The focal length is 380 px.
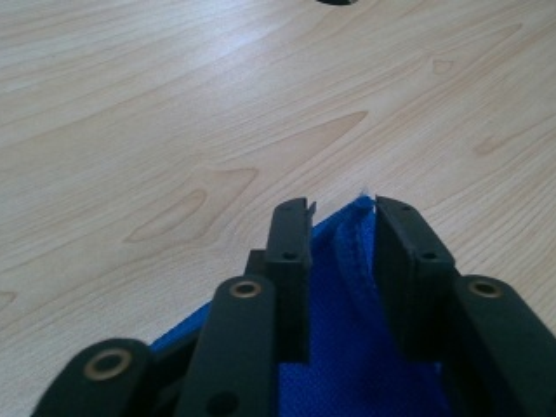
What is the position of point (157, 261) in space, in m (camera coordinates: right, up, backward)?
(-0.045, -0.020, -0.144)

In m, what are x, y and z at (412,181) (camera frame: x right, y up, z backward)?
(0.066, 0.013, -0.180)

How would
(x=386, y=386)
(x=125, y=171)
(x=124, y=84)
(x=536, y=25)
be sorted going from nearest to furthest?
(x=386, y=386)
(x=125, y=171)
(x=124, y=84)
(x=536, y=25)

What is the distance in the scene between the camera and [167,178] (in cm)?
16.3

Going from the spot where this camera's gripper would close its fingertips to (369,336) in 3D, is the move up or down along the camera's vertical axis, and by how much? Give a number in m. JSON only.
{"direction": "down", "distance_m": 0.035}

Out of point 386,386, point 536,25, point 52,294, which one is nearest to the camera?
point 386,386

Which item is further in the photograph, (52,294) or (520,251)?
(520,251)

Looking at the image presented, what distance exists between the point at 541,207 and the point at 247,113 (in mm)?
156

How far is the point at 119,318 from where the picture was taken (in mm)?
132

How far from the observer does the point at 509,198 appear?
0.601 ft

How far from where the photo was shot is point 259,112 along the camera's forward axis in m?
0.19

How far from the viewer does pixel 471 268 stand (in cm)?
16.0

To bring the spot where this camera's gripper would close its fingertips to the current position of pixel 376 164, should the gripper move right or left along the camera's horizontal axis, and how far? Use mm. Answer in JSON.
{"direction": "right", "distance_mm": 31}

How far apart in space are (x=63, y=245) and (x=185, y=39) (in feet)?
0.42

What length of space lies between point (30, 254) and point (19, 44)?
0.375ft

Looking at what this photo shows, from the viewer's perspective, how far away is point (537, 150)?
0.669 feet

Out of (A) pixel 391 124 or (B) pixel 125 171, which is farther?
(A) pixel 391 124

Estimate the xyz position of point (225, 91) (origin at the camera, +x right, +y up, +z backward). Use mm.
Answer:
(-26, 59, -193)

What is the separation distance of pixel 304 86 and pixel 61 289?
5.77 inches

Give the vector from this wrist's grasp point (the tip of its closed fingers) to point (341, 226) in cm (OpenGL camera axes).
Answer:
(0.9, 0.0, -3.9)

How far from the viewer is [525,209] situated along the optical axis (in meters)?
0.18

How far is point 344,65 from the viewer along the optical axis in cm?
21.7

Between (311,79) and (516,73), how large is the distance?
0.14 m

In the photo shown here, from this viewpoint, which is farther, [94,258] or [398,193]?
[398,193]

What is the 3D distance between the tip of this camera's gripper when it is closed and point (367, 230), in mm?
45

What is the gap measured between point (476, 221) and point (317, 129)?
0.292 ft

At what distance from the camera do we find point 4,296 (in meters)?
0.13
